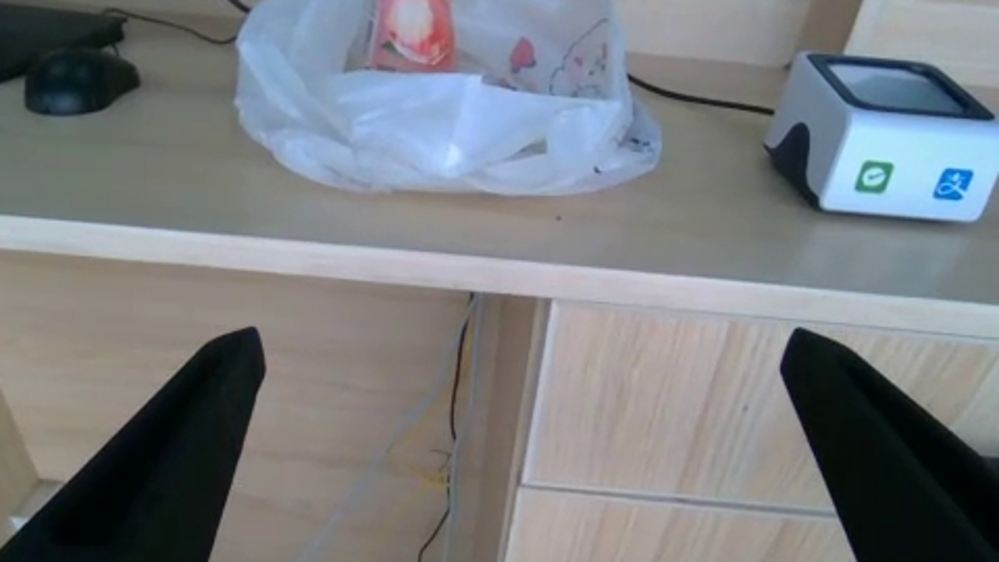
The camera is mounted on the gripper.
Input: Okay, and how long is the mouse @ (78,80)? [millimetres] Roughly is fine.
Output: 72 mm.
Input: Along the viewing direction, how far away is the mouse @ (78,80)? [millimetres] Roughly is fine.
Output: 431 mm.
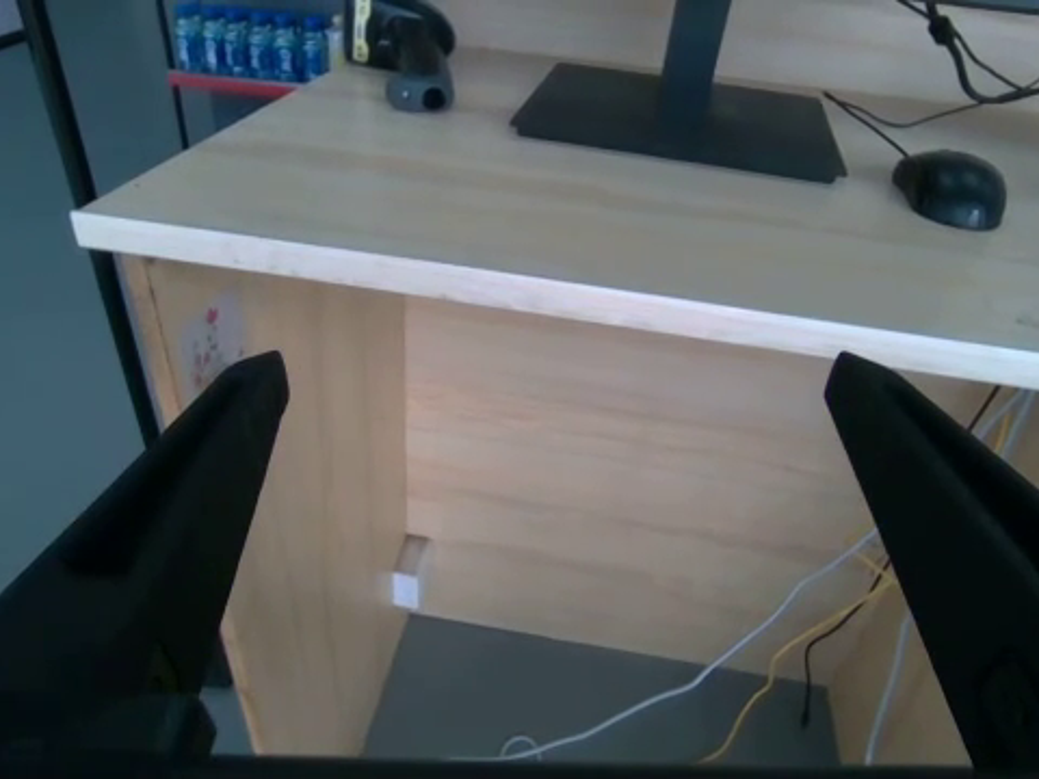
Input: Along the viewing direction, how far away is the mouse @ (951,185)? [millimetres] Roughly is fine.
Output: 414 mm.
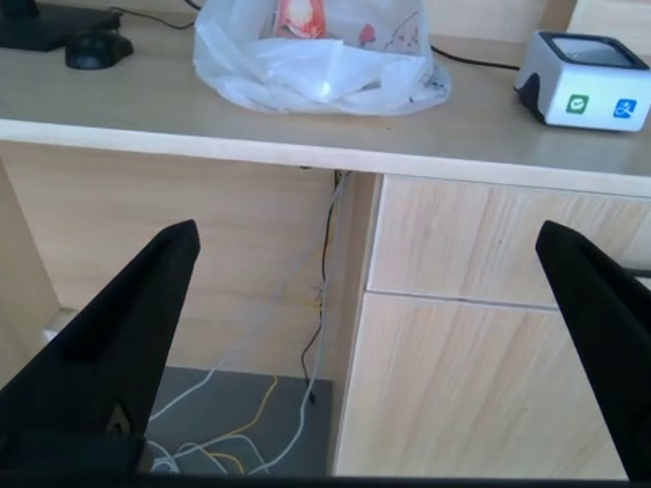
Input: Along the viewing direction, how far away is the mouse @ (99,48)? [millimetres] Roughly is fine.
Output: 464 mm.
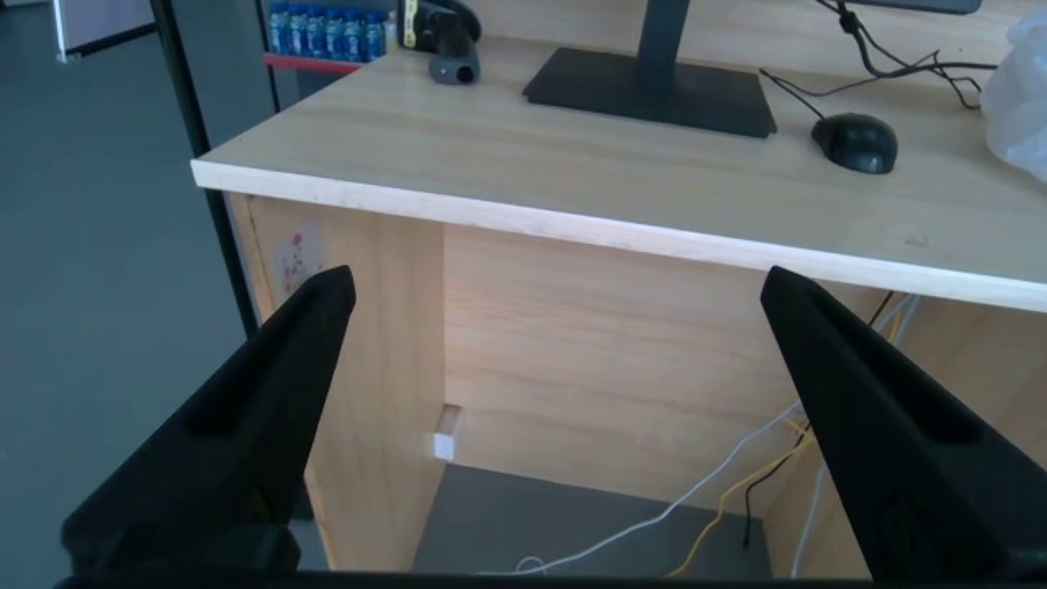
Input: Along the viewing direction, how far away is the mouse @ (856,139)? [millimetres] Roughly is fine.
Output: 413 mm.
